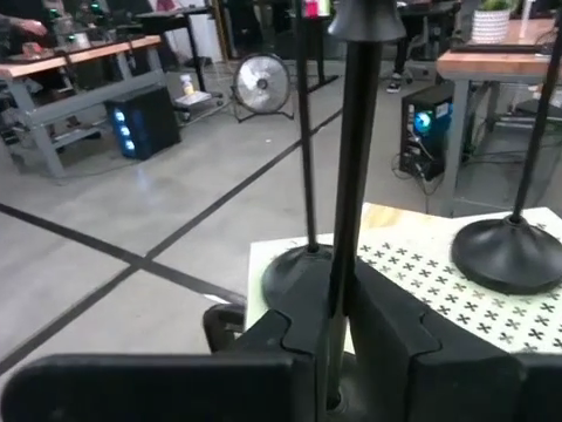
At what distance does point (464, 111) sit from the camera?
56.31 inches

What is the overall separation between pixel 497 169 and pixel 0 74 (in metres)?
3.040

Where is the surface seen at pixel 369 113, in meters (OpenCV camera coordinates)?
(0.018, -0.019, 0.074)

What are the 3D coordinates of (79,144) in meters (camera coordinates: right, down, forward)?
(-1.819, -0.598, 3.538)

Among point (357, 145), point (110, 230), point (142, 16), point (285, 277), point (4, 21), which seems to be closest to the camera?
point (357, 145)

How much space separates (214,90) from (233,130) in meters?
1.035

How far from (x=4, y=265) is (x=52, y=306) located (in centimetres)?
57.0

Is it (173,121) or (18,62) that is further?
(173,121)

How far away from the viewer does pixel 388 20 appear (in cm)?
6.5

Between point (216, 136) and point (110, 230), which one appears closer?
point (110, 230)

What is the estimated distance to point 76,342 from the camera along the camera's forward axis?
154.8cm

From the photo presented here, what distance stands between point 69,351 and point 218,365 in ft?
5.822

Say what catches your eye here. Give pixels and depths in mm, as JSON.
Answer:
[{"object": "matte-black candle stick holder", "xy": [347, 152], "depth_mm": 80}]

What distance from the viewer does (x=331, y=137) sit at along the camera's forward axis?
300.0 centimetres

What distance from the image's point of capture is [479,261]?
22.4cm

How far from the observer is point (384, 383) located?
0.072 m

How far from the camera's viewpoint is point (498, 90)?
2.281 meters

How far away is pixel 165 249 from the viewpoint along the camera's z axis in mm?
2008
